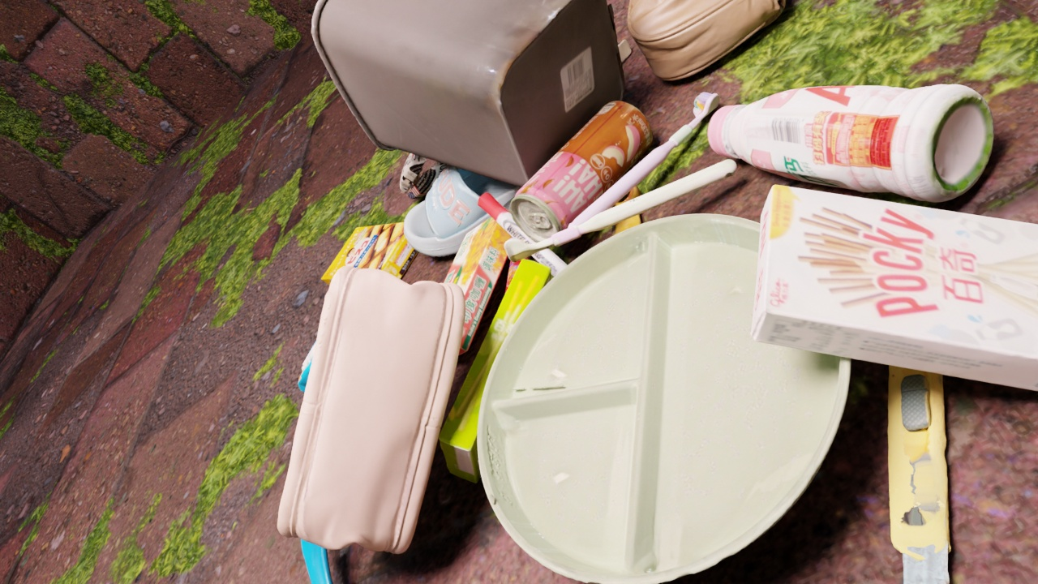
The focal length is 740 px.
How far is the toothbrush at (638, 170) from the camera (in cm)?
63.7
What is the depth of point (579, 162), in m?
0.636
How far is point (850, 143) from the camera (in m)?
0.474
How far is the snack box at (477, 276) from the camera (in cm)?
71.6
